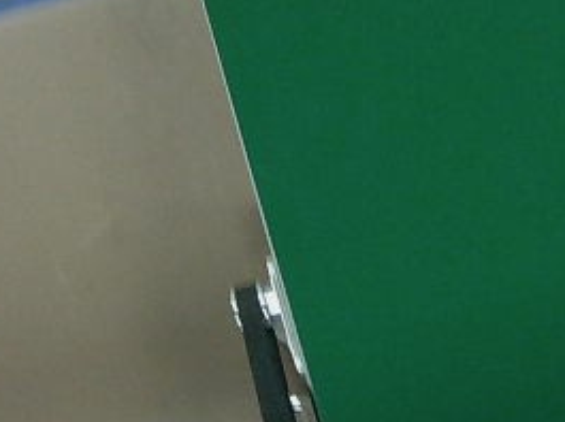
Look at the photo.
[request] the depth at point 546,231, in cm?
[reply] 38.3 centimeters
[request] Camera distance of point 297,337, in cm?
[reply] 39.9 centimeters
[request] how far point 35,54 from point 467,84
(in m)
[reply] 0.207 meters
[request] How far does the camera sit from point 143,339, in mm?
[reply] 482 millimeters
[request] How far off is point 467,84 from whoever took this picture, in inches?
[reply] 14.8 inches
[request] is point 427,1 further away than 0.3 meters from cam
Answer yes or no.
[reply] yes
